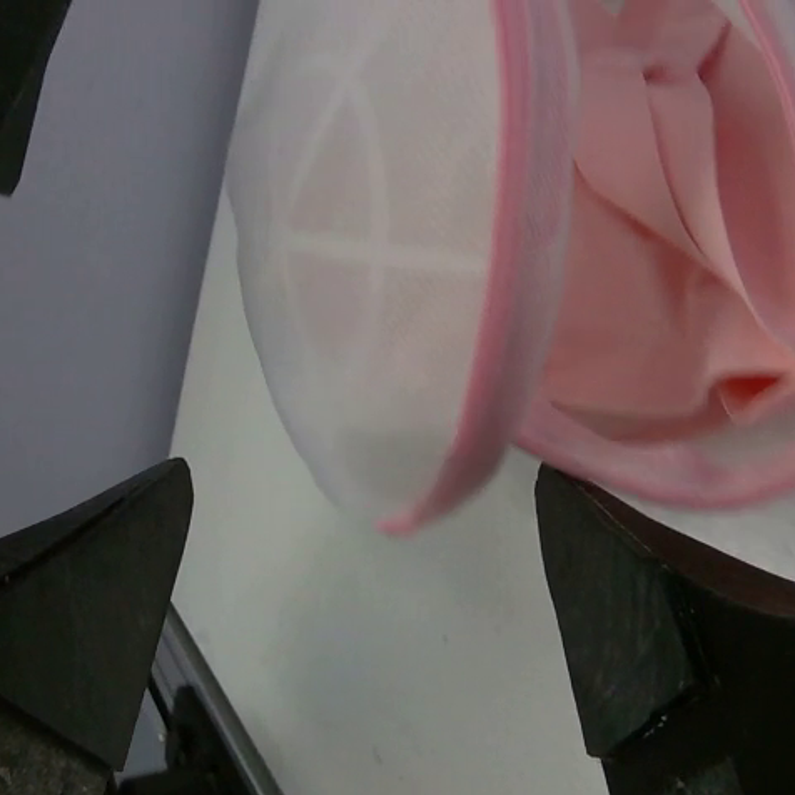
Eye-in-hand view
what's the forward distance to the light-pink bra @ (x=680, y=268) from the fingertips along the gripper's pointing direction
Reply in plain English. In the gripper's forward direction, the gap from the tips to the light-pink bra @ (x=680, y=268) measures 9.0 centimetres.
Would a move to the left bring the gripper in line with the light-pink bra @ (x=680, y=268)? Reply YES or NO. NO
